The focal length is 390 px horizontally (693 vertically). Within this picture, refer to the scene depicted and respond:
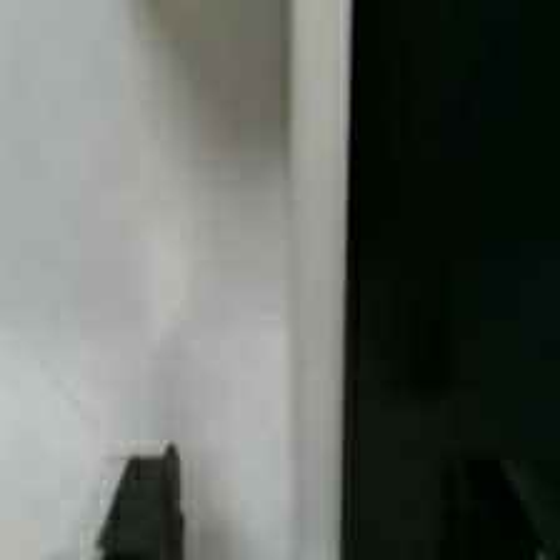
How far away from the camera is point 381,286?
0.079m

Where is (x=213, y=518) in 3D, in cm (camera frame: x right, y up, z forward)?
(-1.7, -3.4, 9.8)

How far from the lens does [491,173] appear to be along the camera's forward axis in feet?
0.286

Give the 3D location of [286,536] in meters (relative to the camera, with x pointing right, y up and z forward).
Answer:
(0.001, -0.037, 0.101)

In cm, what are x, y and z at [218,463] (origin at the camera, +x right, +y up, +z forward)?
(-1.6, -2.6, 9.6)

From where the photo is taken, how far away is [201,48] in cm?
7.8

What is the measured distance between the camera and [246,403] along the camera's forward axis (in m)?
0.093

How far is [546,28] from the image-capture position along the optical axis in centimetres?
8.2

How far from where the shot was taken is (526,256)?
0.091 metres

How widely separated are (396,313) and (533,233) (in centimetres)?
3.7

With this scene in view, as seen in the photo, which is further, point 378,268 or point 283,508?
point 283,508

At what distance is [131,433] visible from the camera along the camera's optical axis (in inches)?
3.67

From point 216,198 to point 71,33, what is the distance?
0.032 m

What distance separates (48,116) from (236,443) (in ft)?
0.184

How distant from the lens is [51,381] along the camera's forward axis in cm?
8.9

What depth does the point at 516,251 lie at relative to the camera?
0.298ft

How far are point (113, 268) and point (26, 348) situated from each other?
0.023 m
